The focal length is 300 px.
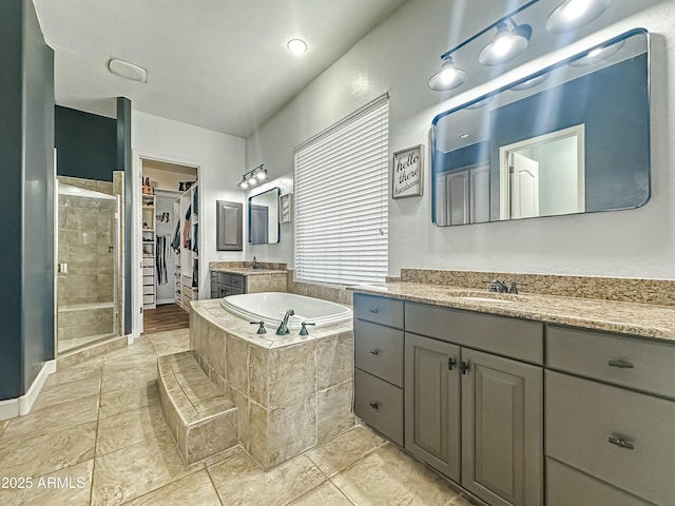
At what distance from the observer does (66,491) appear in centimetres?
133

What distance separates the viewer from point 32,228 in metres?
2.15

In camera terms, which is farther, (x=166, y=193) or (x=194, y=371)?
(x=166, y=193)

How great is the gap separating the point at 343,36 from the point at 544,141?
1.95 m

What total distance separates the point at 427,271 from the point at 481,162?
0.75 meters

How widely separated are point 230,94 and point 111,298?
281 cm

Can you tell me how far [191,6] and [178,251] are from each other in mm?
5031

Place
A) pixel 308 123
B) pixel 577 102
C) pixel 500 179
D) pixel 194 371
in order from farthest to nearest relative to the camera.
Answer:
pixel 308 123, pixel 194 371, pixel 500 179, pixel 577 102

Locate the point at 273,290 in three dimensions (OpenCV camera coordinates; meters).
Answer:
(-0.77, 0.45, 3.58)

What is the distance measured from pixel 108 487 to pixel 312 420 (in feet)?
3.17

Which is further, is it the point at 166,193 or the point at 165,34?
the point at 166,193

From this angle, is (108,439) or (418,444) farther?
(108,439)

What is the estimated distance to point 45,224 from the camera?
8.26 feet

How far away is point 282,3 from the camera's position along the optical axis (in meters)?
2.19

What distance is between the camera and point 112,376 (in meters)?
2.59

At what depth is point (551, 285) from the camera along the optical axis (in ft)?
4.67

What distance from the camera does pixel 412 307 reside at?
1.44 meters

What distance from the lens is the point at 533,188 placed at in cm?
150

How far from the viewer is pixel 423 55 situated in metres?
2.07

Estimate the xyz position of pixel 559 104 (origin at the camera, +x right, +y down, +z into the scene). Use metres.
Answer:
(1.05, -0.70, 1.40)

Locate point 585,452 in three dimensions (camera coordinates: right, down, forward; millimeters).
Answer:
(756, 609, 900)

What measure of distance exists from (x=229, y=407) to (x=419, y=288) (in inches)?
50.4

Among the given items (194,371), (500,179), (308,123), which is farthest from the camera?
(308,123)
